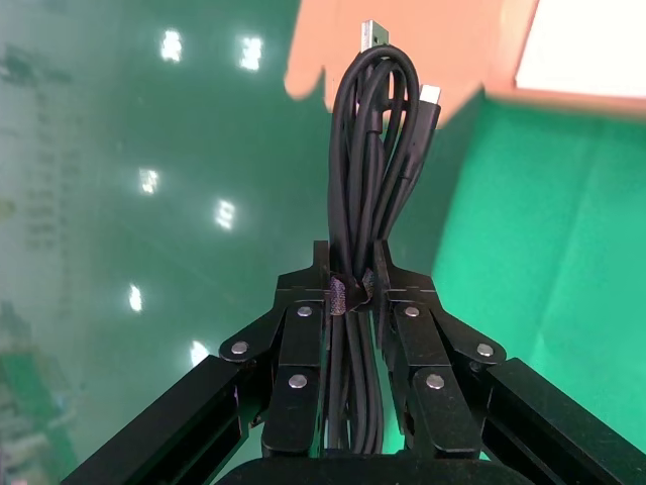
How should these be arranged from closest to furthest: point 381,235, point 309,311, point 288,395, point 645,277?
point 288,395 → point 309,311 → point 381,235 → point 645,277

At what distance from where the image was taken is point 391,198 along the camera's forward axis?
0.160 metres

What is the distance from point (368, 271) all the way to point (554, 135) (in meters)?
0.217

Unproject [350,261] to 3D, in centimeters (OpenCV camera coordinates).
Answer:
(1.0, 0.7, 16.2)

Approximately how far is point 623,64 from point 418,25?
166 millimetres

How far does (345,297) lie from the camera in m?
0.157

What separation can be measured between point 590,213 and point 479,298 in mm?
97

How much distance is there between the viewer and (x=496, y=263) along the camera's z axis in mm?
324

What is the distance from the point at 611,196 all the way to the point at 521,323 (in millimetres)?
104

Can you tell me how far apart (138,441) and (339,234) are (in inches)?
3.84

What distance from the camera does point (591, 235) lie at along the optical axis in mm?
282

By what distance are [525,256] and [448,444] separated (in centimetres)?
26.4

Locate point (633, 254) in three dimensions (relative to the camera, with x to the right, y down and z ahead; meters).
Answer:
(0.191, 0.007, 0.266)

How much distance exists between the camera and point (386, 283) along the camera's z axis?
0.446 ft

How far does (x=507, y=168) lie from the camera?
1.050 feet

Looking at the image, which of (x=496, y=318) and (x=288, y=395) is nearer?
(x=288, y=395)

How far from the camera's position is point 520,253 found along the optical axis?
0.312m

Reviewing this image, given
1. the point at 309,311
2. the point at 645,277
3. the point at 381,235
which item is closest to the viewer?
the point at 309,311

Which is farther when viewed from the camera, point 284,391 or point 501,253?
point 501,253

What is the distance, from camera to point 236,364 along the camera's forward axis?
102mm

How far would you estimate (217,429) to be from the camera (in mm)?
95

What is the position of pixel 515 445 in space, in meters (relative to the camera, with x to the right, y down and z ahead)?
(0.042, 0.045, 0.095)
